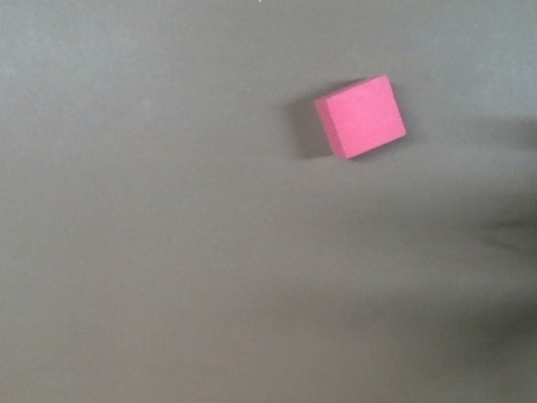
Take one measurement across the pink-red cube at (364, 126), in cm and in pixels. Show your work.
Actual size: about 6.2 cm
Edges: (350, 86), (372, 149)
Apparent size = sqrt((372 - 350)^2 + (149 - 86)^2) = 67 px
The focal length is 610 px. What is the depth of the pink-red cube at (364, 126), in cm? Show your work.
Distance from the camera = focal length * actual size / apparent size = 610 * 6.2 / 67 = 56.4 cm
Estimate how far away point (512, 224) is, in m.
0.63
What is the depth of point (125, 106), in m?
0.62
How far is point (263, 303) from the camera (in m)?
0.66
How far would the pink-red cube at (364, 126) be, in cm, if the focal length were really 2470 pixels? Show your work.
Distance from the camera = focal length * actual size / apparent size = 2470 * 6.2 / 67 = 228.6 cm
